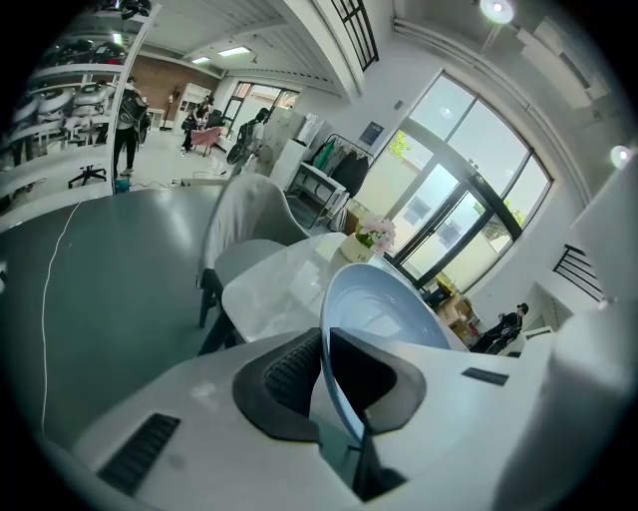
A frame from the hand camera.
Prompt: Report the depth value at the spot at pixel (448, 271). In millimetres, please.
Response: 2771mm

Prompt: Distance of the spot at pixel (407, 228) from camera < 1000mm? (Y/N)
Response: N

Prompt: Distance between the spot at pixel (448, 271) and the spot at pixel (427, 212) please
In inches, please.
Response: 55.9in

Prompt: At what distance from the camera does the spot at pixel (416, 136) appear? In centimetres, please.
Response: 225.4cm

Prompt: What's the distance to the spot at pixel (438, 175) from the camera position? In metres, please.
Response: 2.363m

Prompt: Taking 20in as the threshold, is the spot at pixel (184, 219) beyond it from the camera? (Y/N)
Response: Y

